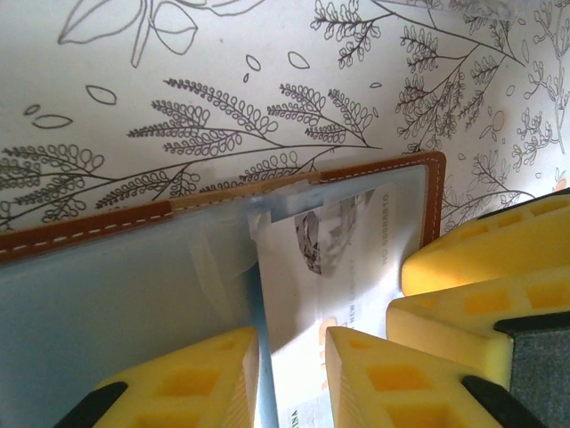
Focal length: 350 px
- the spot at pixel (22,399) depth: 69 mm
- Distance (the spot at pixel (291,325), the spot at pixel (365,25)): 88 mm
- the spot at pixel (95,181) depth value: 71 mm
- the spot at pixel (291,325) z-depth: 99 mm
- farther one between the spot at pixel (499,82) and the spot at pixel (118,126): the spot at pixel (499,82)
